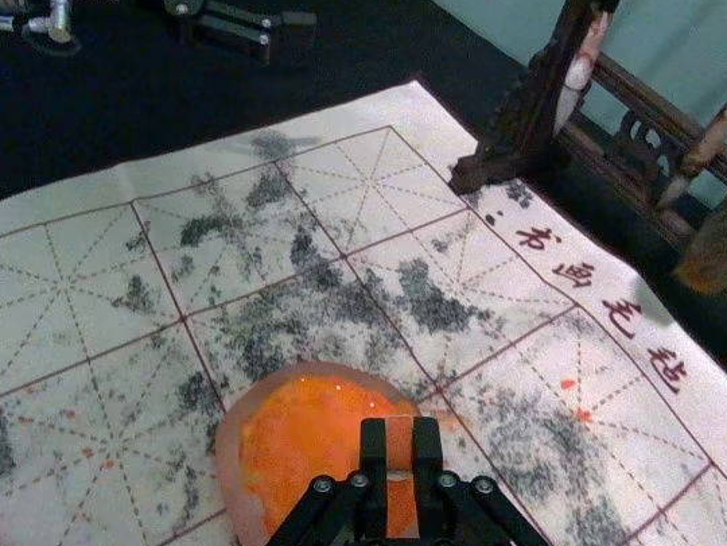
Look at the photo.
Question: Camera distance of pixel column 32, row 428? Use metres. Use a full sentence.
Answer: Pixel column 32, row 428 appears at a camera distance of 0.245 metres.

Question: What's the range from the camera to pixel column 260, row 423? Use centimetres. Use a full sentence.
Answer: Measured from the camera, pixel column 260, row 423 is 23.8 centimetres away.

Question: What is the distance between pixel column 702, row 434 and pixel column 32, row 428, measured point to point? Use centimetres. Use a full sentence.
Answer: Going straight from pixel column 702, row 434 to pixel column 32, row 428 covers 32.3 centimetres.

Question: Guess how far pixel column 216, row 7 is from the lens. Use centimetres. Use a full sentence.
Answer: Measured from the camera, pixel column 216, row 7 is 26.7 centimetres away.

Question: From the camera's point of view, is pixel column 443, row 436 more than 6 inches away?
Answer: Yes

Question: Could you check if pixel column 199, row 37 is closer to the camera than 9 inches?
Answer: No

